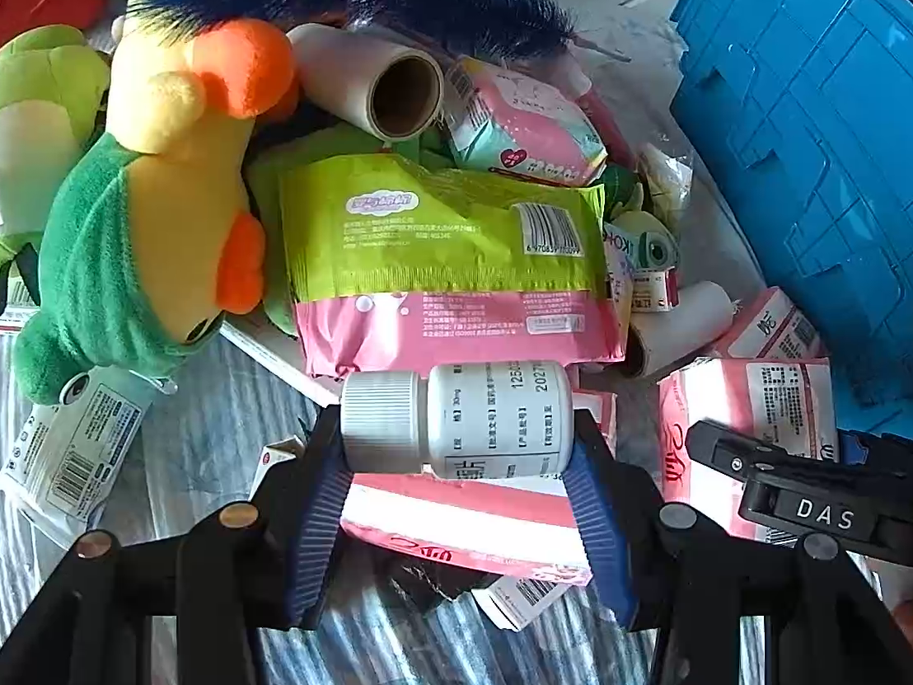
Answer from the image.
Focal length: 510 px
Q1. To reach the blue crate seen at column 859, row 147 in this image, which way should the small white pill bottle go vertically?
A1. Up

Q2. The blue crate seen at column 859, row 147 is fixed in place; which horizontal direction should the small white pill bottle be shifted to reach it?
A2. Right

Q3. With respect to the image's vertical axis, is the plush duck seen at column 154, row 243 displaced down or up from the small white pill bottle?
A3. Up

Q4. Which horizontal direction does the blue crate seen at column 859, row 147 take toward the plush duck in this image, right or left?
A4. Left

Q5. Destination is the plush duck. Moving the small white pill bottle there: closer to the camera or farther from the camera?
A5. Farther

